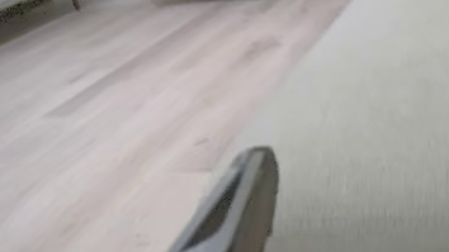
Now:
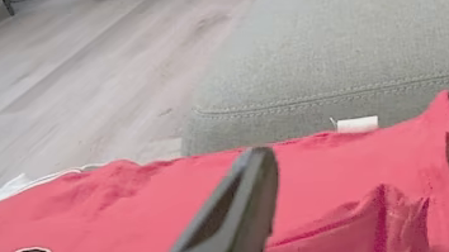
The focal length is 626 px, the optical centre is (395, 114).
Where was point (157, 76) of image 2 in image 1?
[201, 99]
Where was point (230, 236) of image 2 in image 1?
on the gripper
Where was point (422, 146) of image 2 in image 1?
out of view
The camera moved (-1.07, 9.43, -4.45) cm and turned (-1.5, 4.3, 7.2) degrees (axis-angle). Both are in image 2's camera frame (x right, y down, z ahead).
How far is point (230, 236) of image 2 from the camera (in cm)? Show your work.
Same point in image 1: it moves with the camera, so can't triangulate
Depth ≈ 8.9 cm
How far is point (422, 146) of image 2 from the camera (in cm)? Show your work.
Same point in image 1: out of view, so can't triangulate
Depth ≈ 33.5 cm
